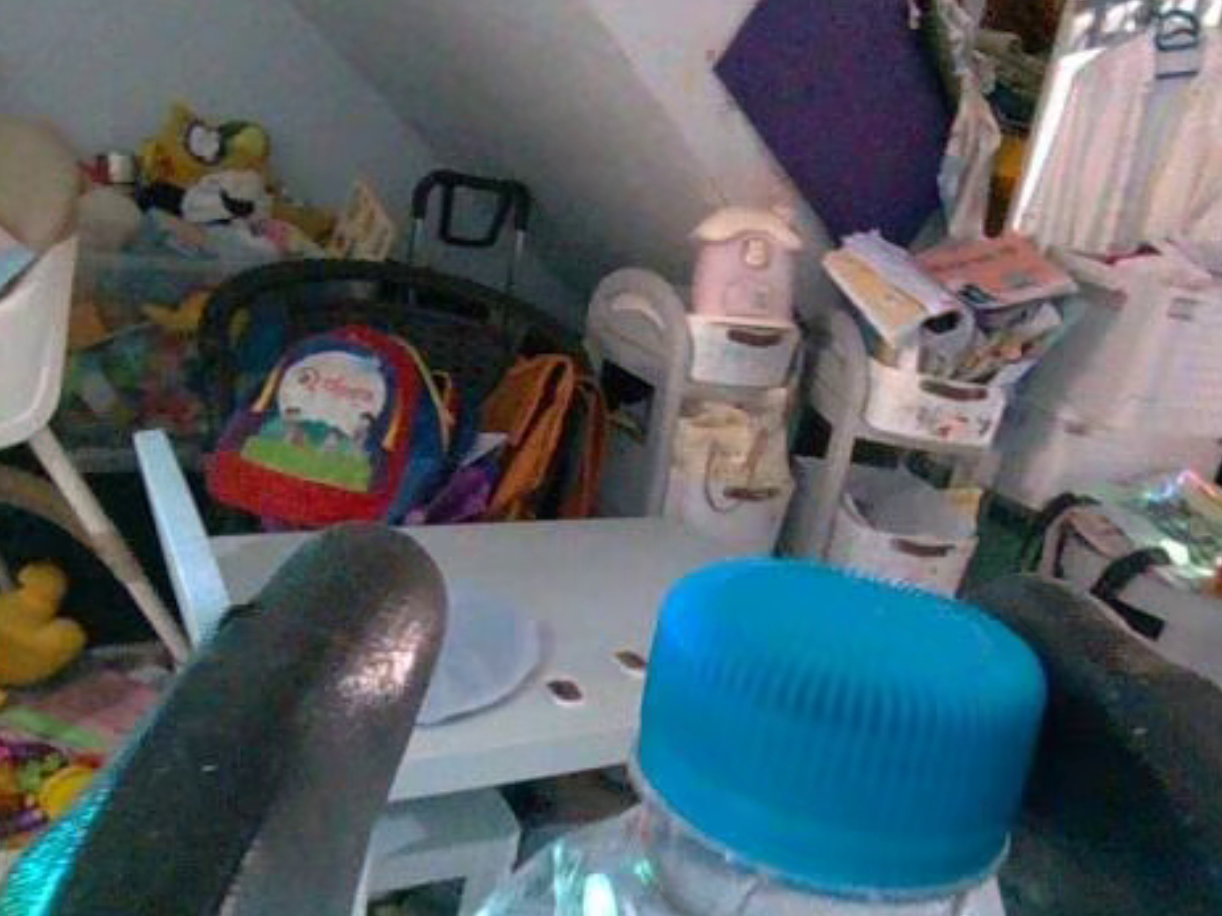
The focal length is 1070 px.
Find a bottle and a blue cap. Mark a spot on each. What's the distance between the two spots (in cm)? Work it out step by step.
Bottle: at (777, 867), depth ~ 8.4 cm
Blue cap: at (837, 721), depth ~ 7.9 cm
Gap in the image plane ~ 1.3 cm
Depth gap = 8.4 - 7.9 = 0.5 cm
Distance = sqrt(gap in the image plane**2 + depth gap**2) = sqrt(1.3**2 + 0.5**2) = 1.4 cm
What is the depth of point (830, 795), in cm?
7.8
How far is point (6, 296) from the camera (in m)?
1.131
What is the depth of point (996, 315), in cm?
122.8
